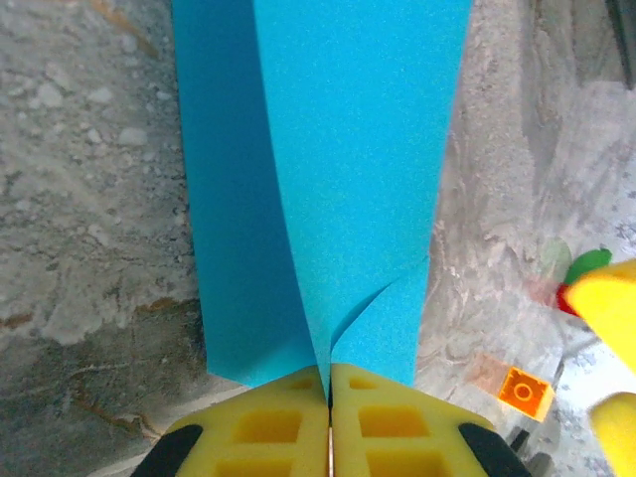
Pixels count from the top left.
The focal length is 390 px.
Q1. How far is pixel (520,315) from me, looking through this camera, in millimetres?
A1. ~316 millimetres.

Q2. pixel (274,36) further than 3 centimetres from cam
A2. Yes.

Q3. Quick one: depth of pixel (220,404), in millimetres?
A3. ~70 millimetres.

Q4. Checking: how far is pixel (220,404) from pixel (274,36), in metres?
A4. ~0.070 metres.

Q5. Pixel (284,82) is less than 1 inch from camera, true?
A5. No.

